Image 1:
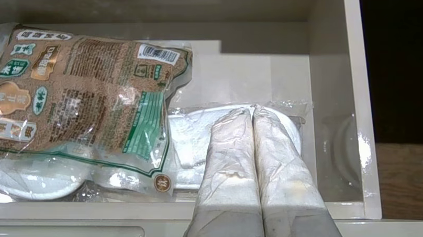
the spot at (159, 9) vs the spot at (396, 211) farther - The spot at (396, 211)
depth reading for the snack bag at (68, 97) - 42.4 centimetres
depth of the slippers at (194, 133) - 42.4 centimetres
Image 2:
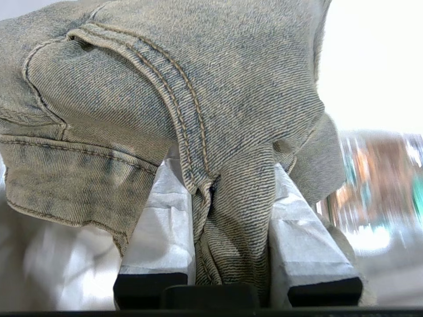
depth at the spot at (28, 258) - 47.0 centimetres
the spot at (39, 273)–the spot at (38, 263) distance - 1.7 centimetres
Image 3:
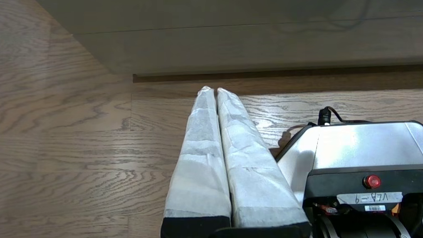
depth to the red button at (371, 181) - 58.4 centimetres
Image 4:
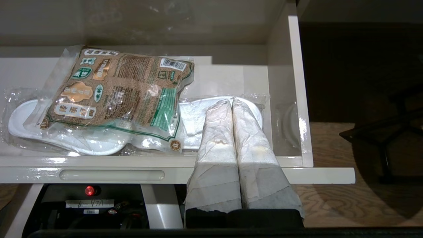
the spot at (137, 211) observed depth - 56.1 centimetres
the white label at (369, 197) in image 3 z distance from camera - 58.8 centimetres
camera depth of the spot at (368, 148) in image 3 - 60.2 centimetres
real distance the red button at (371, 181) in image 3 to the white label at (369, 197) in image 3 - 3.5 centimetres
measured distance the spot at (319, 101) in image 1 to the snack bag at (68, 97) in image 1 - 31.6 centimetres
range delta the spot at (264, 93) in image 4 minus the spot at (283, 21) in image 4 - 10.6 centimetres
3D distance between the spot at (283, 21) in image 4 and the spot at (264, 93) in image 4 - 15.3 centimetres
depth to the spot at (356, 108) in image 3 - 88.4 centimetres
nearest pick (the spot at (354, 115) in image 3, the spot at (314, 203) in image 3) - The spot at (314, 203) in image 3
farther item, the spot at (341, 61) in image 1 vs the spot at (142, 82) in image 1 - The spot at (142, 82) in image 1
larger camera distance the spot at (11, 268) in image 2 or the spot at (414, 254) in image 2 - The spot at (414, 254) in image 2
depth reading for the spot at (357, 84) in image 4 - 90.6 centimetres
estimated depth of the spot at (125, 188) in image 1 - 38.9 centimetres
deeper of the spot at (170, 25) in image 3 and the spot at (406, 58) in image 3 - The spot at (406, 58) in image 3
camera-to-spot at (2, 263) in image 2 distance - 44.2 centimetres
